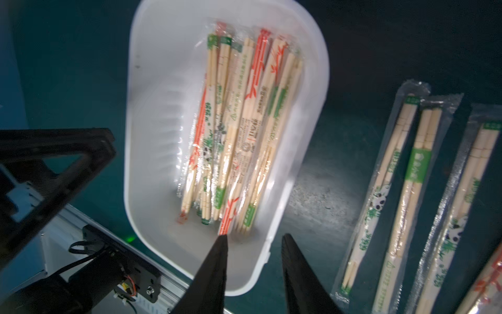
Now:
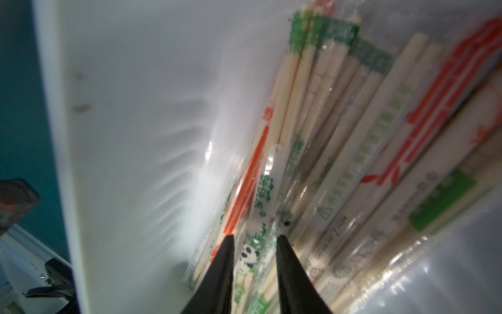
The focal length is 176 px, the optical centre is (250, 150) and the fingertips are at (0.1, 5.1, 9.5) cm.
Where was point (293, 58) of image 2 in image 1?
[209, 51]
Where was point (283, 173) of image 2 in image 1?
[214, 101]
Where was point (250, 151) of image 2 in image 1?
[201, 95]
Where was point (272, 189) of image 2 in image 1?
[210, 109]
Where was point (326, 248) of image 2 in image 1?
[240, 138]
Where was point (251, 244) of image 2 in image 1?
[207, 144]
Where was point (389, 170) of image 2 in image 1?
[251, 90]
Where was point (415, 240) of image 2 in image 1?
[270, 122]
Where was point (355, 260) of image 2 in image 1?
[249, 138]
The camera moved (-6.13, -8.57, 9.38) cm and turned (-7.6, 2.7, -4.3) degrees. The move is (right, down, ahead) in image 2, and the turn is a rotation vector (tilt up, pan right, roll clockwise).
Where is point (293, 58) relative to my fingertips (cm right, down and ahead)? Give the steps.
Same point in image 1: (209, 51)
Lens distortion: small
With the camera's turn undone = (209, 51) rotated by (7.6, -2.7, 4.3) degrees = (205, 13)
Disparity in x = 205 - 293 = -88 px
Pixels from centre = 205 - 250 = -45 px
Depth = (focal length × move right - pixels from centre × move ahead) / disparity = (176 × (-6.13) - (-45) × 9.38) / (-88) = (-1078.88 - (-422.1)) / (-88) = -656.78 / (-88) = 7.5 cm
Right of the camera ≈ 1.8 cm
Down from the camera ≈ -3.6 cm
From the fingertips = (right, down, depth) - fingertips = (1.8, -3.6, 7.5) - (0.1, 5.1, 9.5) = (1.7, -8.7, -2.0) cm
Would the fingertips close on that exact spot? no
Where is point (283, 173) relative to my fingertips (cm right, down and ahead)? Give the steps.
Same point in image 1: (214, 101)
Lens distortion: small, but non-square pixels can throw off triangulation
Estimated depth ≈ 8.8 cm
Right of the camera = (x - centre x) × depth / focal length = (283 - 250) × 8.8 / 176 = 1.7 cm
Down from the camera = (y - centre y) × depth / focal length = (173 - 150) × 8.8 / 176 = 1.2 cm
From the fingertips = (right, down, depth) - fingertips = (1.7, 1.2, 8.8) - (0.1, 5.1, 9.5) = (1.6, -3.9, -0.7) cm
Would the fingertips close on that exact spot? no
